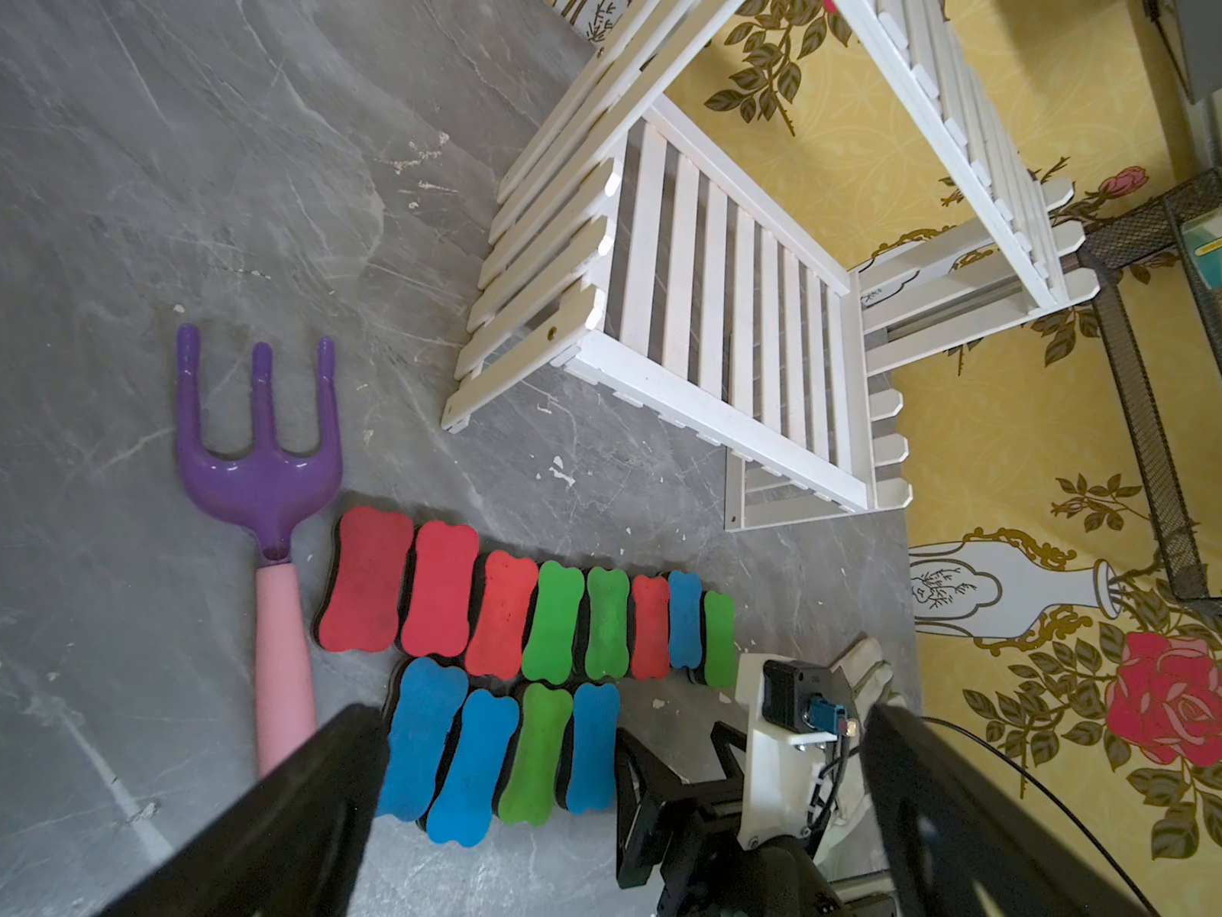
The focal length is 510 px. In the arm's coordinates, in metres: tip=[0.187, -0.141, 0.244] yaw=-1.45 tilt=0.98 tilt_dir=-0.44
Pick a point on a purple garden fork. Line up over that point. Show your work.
Purple garden fork: pixel (260, 460)
Where the gripper would land: (333, 659)
Gap right in the picture ≈ -0.050 m
Gap up in the picture ≈ 0.095 m
Picture right, in the arm's axes = (cos(yaw), sin(yaw)) = (cos(-1.45), sin(-1.45)) = (0.121, -0.993)
Picture up, in the arm's axes = (-sin(yaw), cos(yaw)) = (0.993, 0.121)
Move = gap right × picture right + gap up × picture up = -0.050 × (0.121, -0.993) + 0.095 × (0.993, 0.121) = (0.088, 0.061) m
Goal = tip + move = (0.187, -0.141) + (0.088, 0.061) = (0.275, -0.080) m
Length of the move = √(0.088² + 0.061²) = 0.107 m
Lined up to begin with (within 0.02 m)? 0.107 ≥ 0.02, so no
